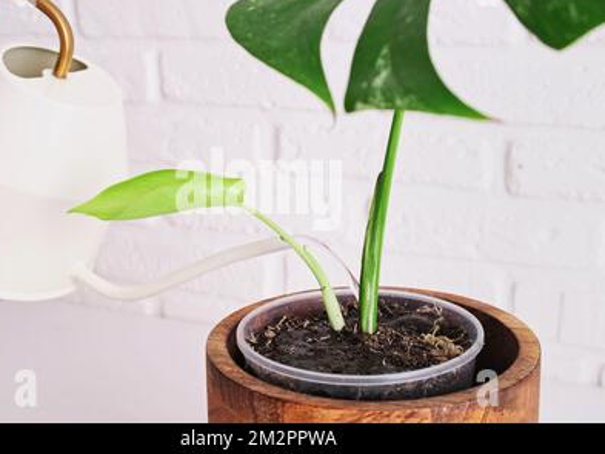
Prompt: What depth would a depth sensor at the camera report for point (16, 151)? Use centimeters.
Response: 82.6

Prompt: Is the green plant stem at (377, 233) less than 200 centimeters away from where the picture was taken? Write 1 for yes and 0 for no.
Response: 1

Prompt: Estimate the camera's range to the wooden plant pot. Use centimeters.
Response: 75.0

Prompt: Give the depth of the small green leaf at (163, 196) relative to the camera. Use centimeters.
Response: 78.8

